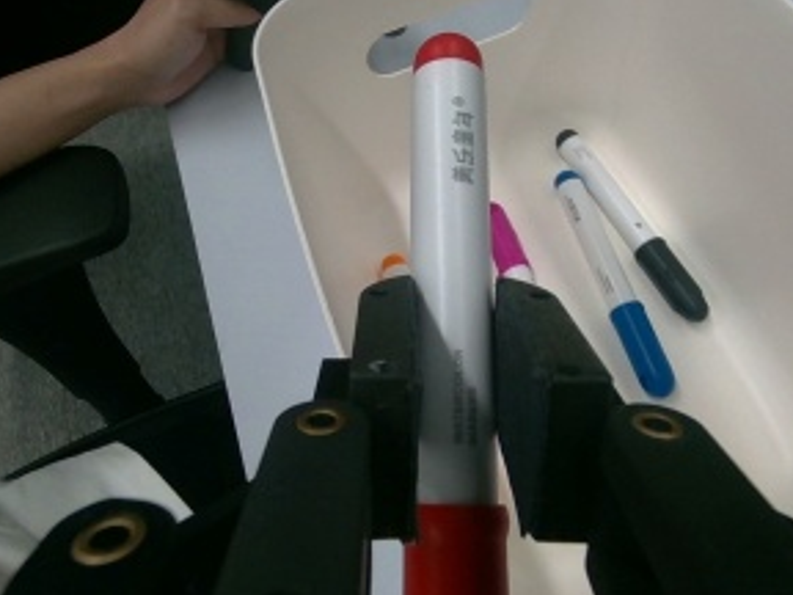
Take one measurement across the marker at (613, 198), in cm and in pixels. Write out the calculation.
Actual size: about 12.9 cm
Edge pixels: (565, 133), (700, 317)
Apparent size = sqrt((700 - 565)^2 + (317 - 133)^2) = 228 px
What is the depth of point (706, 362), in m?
0.292
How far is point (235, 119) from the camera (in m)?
0.424
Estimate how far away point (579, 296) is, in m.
0.317
